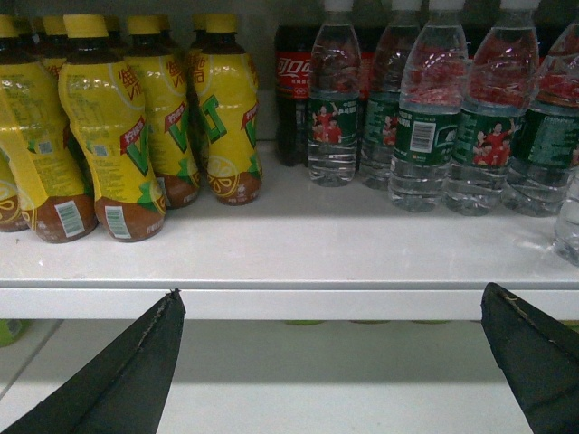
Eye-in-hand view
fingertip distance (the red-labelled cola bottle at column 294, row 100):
0.43 meters
